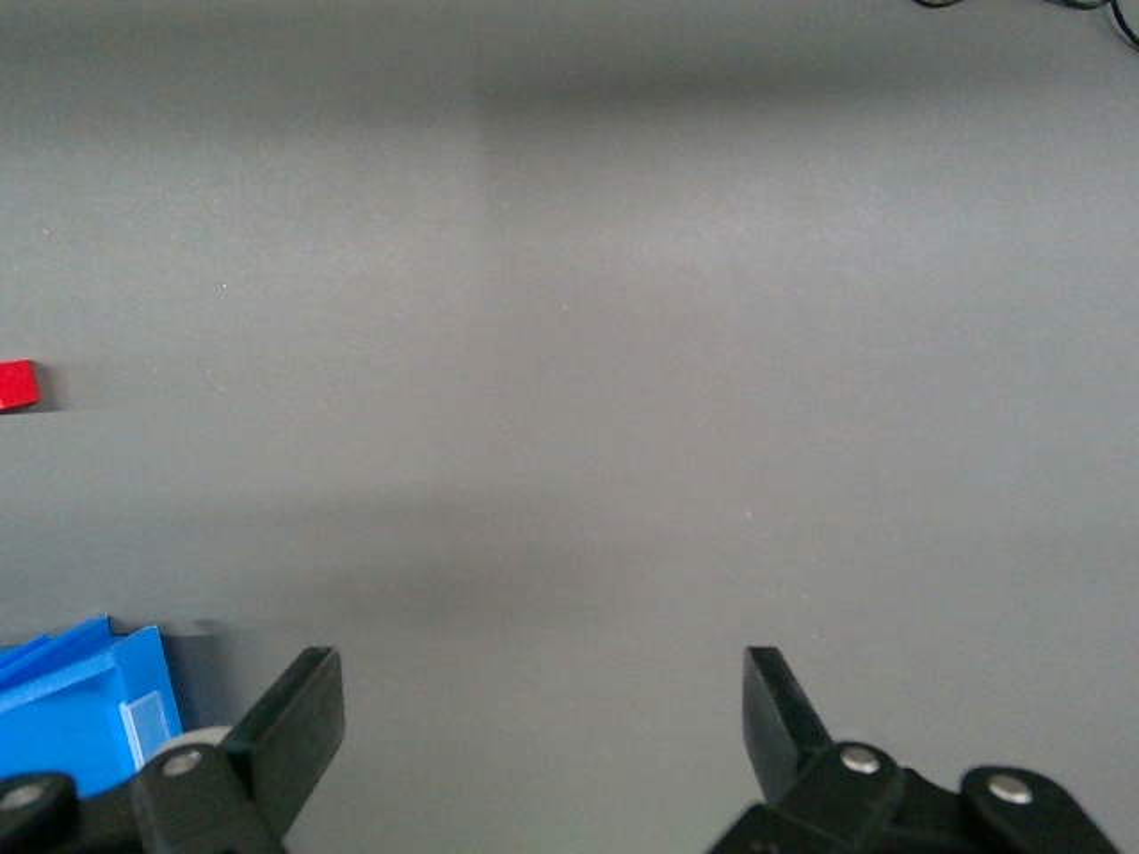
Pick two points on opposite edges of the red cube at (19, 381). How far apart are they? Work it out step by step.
Real size ≈ 3.6 cm
Edge pixels: (19, 362), (19, 406)
Size in the image = 406 - 362 = 44 px
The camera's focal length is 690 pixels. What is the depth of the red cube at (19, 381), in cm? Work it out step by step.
Depth = focal length * real size / size in the image = 690 * 3.6 / 44 = 56.5 cm
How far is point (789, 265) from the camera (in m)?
0.53
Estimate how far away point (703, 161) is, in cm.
51.9
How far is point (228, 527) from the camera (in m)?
0.58
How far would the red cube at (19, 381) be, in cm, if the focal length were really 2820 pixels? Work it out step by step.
Depth = focal length * real size / size in the image = 2820 * 3.6 / 44 = 230.7 cm
